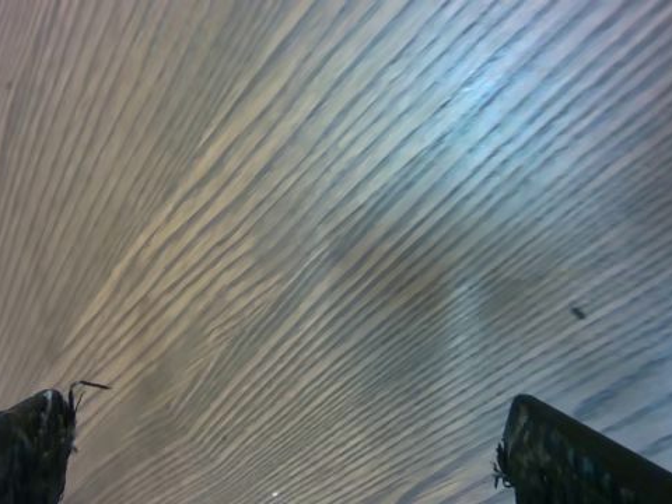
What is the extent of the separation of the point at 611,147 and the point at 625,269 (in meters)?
0.04

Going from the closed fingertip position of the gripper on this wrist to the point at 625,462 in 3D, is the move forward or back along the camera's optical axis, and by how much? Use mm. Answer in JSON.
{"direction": "back", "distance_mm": 24}

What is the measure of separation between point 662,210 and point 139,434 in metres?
0.27

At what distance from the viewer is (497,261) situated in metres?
0.15

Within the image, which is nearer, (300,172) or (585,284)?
(585,284)

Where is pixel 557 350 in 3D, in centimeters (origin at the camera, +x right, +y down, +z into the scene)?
(7.1, 3.2, 15.2)

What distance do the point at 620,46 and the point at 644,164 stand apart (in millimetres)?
33

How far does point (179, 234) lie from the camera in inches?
8.32

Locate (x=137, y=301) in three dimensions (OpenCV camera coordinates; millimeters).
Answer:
(-106, 27, 234)

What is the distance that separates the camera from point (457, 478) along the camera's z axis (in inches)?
6.96

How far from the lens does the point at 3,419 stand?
70mm

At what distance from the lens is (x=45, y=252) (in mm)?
261

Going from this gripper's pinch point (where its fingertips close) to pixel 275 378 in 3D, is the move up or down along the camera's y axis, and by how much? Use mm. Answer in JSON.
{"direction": "down", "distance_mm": 23}

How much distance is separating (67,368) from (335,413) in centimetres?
19.0

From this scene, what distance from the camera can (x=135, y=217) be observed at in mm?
222

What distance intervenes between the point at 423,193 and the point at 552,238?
0.138ft

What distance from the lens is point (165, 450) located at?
24.9cm

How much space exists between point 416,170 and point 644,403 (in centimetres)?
10.0

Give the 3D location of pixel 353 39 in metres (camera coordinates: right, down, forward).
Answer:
(0.006, -0.074, 0.158)

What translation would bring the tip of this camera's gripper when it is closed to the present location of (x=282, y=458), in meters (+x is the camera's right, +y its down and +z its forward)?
(-0.017, 0.063, 0.118)

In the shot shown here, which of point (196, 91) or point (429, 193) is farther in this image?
point (196, 91)

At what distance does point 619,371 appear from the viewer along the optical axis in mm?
146

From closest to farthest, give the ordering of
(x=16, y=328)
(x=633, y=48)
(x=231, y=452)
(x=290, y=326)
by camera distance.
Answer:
(x=633, y=48), (x=290, y=326), (x=231, y=452), (x=16, y=328)

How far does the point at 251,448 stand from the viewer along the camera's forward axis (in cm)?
22.0

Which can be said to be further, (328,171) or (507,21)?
(328,171)

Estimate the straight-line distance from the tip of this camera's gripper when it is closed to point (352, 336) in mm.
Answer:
90

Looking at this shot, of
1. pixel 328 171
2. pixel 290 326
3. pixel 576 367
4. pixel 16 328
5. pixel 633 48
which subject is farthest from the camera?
pixel 16 328
